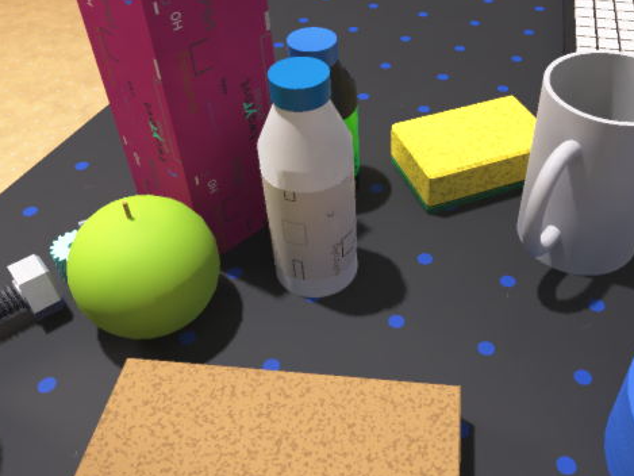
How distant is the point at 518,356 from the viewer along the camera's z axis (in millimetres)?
367

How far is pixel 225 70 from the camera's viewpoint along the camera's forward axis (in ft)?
1.20

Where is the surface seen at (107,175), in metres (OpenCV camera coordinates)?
(-0.150, -0.046, 0.504)

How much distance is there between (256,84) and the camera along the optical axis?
0.39m

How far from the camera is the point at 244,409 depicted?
1.073 ft

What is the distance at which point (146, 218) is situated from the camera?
359 millimetres

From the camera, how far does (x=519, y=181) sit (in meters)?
0.46

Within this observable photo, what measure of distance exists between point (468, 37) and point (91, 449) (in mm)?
478

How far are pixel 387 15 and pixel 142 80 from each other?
36.9cm

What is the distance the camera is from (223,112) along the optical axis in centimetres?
37.9

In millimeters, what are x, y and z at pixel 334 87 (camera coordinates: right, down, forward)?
(11, -91, 409)

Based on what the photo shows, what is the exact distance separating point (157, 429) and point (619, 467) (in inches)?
8.31

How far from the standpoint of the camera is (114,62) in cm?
37.2

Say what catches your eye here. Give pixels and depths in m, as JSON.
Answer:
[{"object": "bottle", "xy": [308, 180], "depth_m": 0.345}, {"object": "sponge", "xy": [464, 153], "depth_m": 0.443}, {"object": "bolt", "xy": [25, 292], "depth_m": 0.390}]
